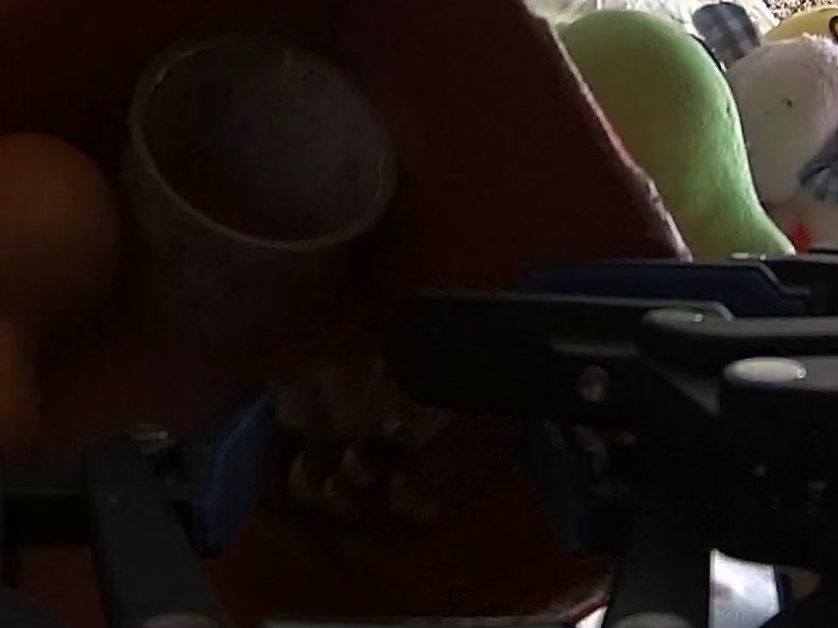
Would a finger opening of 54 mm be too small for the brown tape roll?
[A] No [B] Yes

[B]

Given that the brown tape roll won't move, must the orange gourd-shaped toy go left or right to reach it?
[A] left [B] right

[B]

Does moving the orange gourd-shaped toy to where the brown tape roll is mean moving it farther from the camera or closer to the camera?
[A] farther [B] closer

[A]

